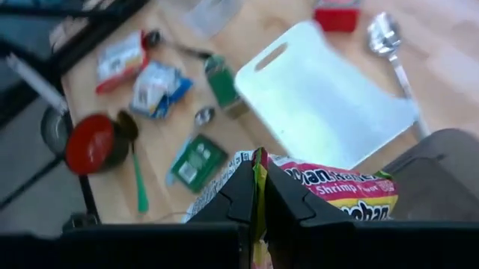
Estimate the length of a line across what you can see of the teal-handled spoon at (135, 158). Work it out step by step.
Physical size ~ 19.4 cm
Endpoints: (124, 111), (147, 210)
Size in pixels = sqrt((147 - 124)**2 + (210 - 111)**2) = 102 px
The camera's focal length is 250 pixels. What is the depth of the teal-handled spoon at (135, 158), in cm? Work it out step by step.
Distance = focal length * physical size / size in pixels = 250 * 19.4 / 102 = 47.5 cm
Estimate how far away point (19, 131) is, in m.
0.65
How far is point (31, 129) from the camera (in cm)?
63.2
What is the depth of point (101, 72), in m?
0.52
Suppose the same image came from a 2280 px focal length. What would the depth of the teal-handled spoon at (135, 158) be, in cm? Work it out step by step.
Distance = focal length * physical size / size in pixels = 2280 * 19.4 / 102 = 433.6 cm
